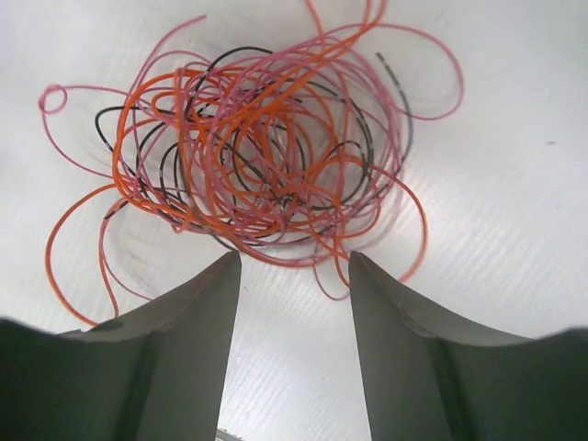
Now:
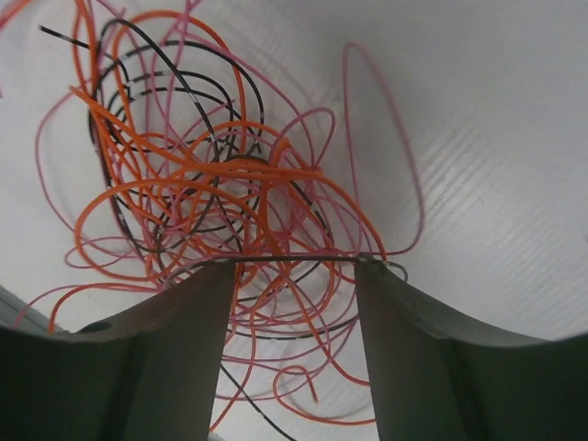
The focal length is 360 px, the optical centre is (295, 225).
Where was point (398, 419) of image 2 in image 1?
on the gripper
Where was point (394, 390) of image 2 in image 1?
on the gripper
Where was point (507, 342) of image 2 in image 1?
on the gripper
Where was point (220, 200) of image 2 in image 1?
moved
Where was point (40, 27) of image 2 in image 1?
out of view
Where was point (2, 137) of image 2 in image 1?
out of view
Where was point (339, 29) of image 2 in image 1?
out of view
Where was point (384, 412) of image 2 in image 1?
on the gripper
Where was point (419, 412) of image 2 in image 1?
on the gripper
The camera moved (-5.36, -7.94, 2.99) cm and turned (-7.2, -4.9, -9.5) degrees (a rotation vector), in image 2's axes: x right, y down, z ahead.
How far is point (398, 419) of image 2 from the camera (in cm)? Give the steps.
Same point in image 1: it moves with the camera, so can't triangulate
Estimated depth ≈ 9.0 cm
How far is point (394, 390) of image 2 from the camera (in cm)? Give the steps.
Same point in image 1: it moves with the camera, so can't triangulate
Estimated depth ≈ 9.3 cm
